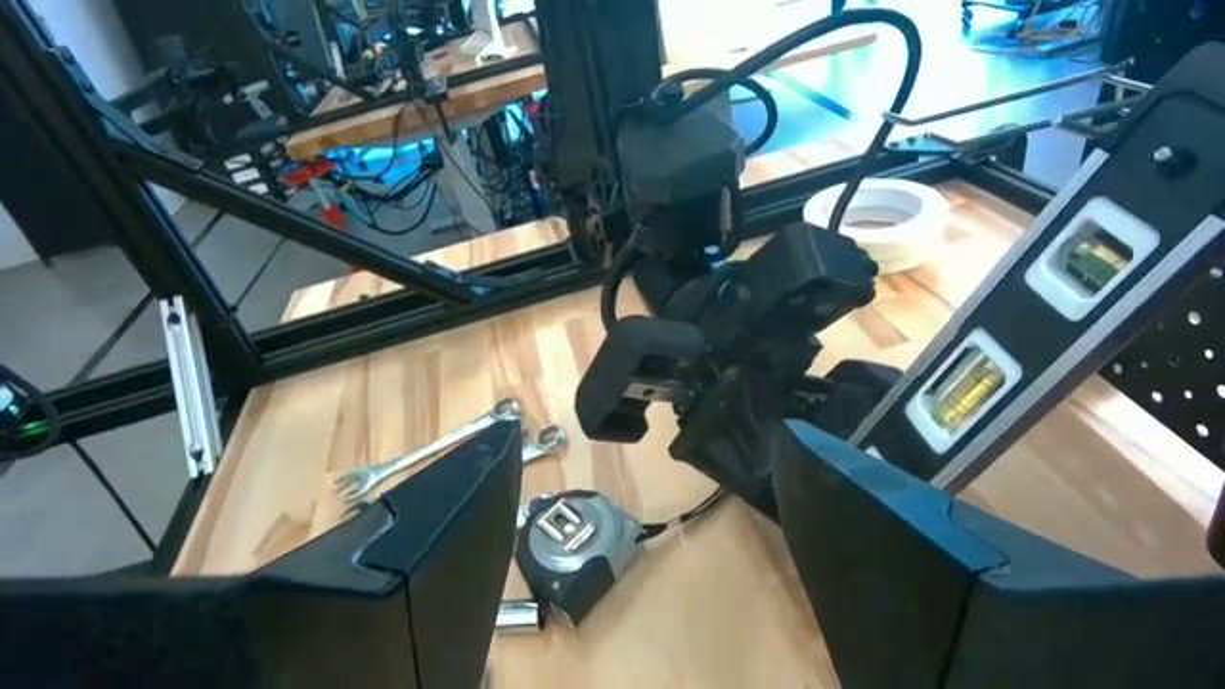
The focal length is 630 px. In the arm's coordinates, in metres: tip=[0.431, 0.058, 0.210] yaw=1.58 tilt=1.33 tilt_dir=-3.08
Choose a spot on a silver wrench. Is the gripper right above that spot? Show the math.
Silver wrench: pixel (358, 479)
Spot straight below the gripper: below the picture
Error right in the picture ~ -0.246 m
Error up in the picture ~ 0.231 m
Picture right, in the arm's axes = (cos(yaw), sin(yaw)) = (cos(1.58), sin(1.58)) = (-0.009, 1.000)
Picture up, in the arm's axes = (-sin(yaw), cos(yaw)) = (-1.000, -0.009)
Move = error right * picture right + error up * picture up = -0.246 * (-0.009, 1.000) + 0.231 * (-1.000, -0.009) = (-0.229, -0.248) m
New position = tip + move = (0.431, 0.058) + (-0.229, -0.248) = (0.202, -0.190) m
Length of the move = sqrt((-0.229)**2 + (-0.248)**2) = 0.338 m
Lined up (within 0.02 m)? 0.338 >= 0.02, so no
